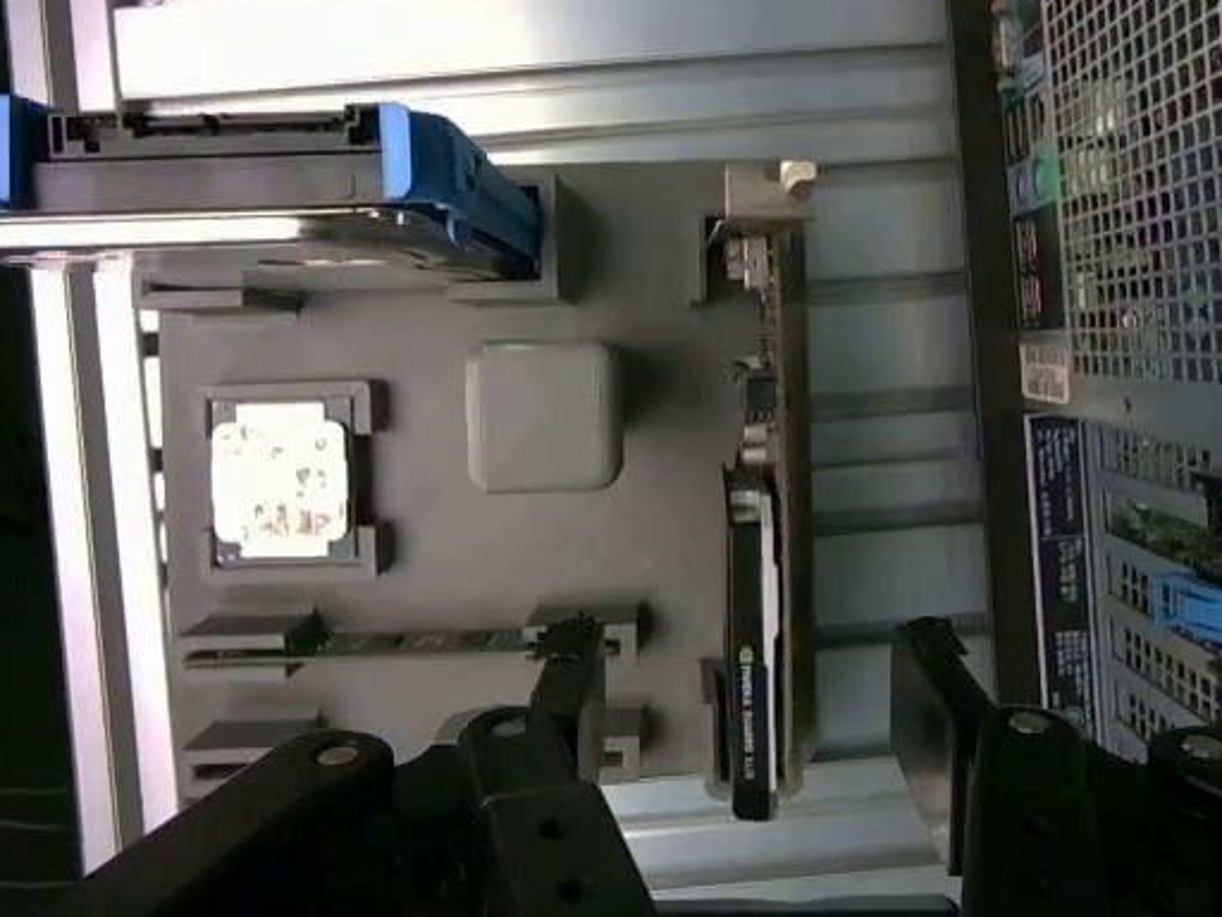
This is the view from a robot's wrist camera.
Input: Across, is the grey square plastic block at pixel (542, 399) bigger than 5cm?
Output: No
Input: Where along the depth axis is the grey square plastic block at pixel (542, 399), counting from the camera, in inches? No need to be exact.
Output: The grey square plastic block at pixel (542, 399) sits about 7in away.
